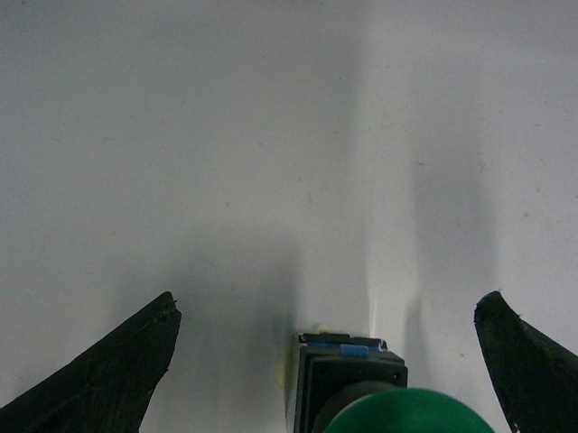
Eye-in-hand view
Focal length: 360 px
Input: Camera-to-point (x=379, y=125) range? Tell me briefly.
Output: Depth: 149 mm.
Input: Please verify whether the lens is less than 300 mm from point (x=87, y=347). Yes or no?
Output: Yes
Input: For this image, determine the depth of point (x=540, y=297). Tell me briefly.
Output: Roughly 146 mm from the viewpoint.
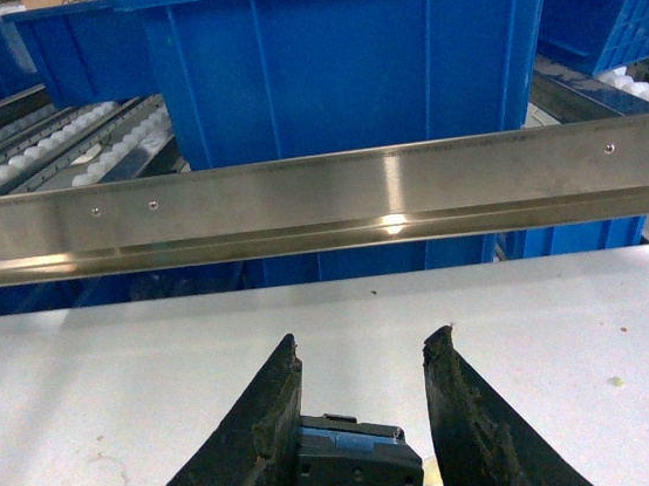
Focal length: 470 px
Input: Camera-to-point (x=489, y=355) range? Tell me briefly.
Output: Depth: 439 mm.
Input: Please verify whether the lens is less than 300 mm from point (x=386, y=343). Yes or no?
Output: No
Input: For this image, determine the depth of point (x=460, y=308). Tell me briefly.
Output: Roughly 487 mm from the viewpoint.
